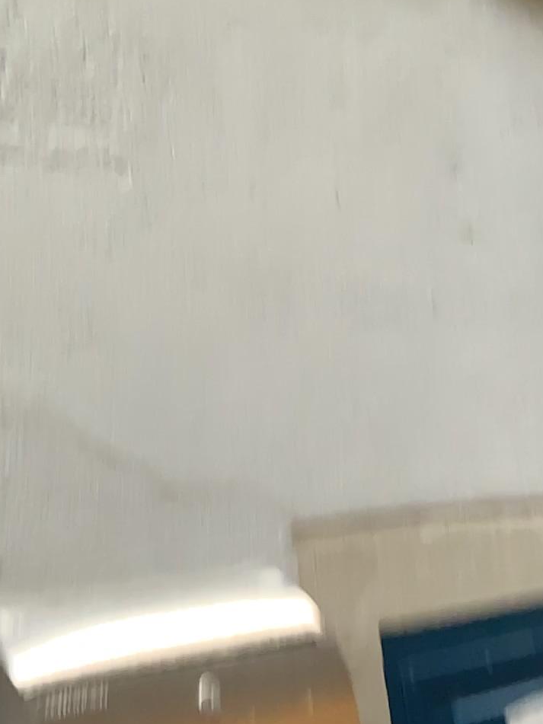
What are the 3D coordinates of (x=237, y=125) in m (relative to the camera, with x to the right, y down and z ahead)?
(-0.04, -0.29, 1.49)

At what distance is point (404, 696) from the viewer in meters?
1.49

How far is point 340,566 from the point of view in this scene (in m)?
1.46

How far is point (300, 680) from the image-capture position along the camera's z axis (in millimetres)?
1244

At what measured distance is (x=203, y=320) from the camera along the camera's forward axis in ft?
4.56

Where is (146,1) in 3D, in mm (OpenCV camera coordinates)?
(-148, -429, 1423)

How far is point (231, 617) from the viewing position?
4.07 feet

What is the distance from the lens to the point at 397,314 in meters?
1.63

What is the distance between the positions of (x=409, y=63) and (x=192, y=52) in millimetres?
428

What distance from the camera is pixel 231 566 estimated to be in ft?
4.39

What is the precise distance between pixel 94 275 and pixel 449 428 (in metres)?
0.59

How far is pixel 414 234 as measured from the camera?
66.5 inches

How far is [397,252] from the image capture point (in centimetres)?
165

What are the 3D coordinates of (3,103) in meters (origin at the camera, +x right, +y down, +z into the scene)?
(-0.28, -0.27, 1.26)
